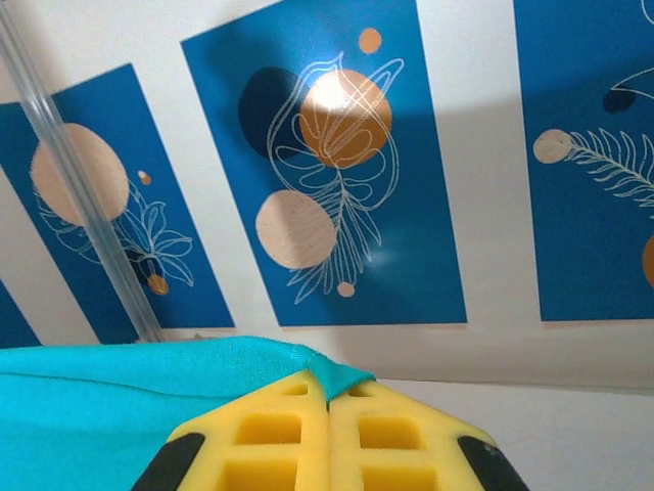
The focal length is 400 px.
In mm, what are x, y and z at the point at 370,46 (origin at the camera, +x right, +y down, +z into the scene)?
(70, -306, 614)

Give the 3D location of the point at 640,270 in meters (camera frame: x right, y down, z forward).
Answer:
(0.488, 0.039, 0.616)

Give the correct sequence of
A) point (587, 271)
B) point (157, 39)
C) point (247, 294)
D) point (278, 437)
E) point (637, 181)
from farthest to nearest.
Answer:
point (247, 294)
point (157, 39)
point (587, 271)
point (637, 181)
point (278, 437)

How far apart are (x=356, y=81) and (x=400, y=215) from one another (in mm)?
236

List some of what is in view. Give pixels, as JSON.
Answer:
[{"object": "fabric", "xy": [123, 404]}]

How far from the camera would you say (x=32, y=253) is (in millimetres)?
828

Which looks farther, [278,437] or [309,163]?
[309,163]

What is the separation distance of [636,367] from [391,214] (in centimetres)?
49.2

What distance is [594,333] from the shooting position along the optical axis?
68.1 centimetres

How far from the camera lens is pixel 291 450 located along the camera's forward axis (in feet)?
0.198

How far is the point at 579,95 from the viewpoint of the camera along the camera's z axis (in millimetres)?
549

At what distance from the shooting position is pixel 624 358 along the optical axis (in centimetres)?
68.0

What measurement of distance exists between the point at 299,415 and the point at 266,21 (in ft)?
2.322

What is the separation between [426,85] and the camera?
0.610 m

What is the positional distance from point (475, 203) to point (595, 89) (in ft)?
0.723

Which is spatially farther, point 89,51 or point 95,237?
point 95,237

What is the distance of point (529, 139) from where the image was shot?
0.593m

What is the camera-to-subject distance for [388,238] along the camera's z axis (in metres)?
0.739
